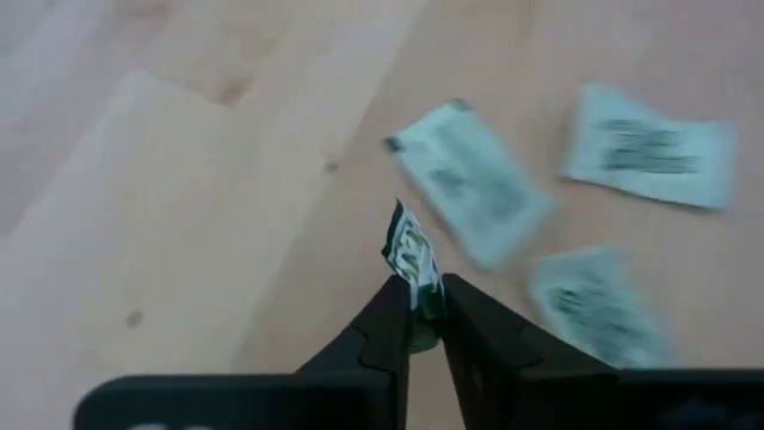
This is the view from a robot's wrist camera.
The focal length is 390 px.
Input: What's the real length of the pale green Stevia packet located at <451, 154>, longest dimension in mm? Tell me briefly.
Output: 60 millimeters, roughly.
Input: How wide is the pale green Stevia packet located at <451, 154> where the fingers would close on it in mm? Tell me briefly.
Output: Approximately 36 millimeters.
